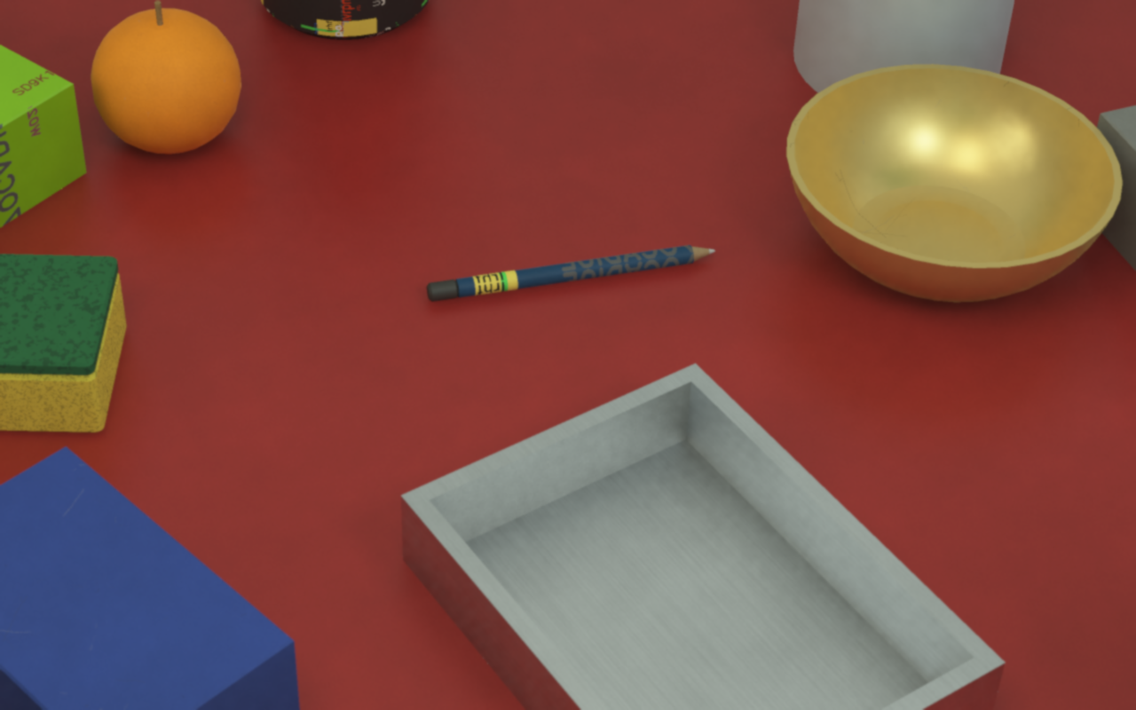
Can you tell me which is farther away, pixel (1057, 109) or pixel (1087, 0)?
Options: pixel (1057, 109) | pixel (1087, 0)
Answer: pixel (1087, 0)
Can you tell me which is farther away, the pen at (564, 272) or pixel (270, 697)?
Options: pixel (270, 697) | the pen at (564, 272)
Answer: the pen at (564, 272)
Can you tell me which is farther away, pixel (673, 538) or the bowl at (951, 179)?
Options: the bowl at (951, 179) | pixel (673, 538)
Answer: the bowl at (951, 179)
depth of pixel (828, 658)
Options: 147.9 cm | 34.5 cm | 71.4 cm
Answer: 71.4 cm
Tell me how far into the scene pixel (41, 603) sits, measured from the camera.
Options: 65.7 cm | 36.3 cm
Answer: 65.7 cm
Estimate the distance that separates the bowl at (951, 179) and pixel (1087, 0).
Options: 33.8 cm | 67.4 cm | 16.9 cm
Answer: 16.9 cm
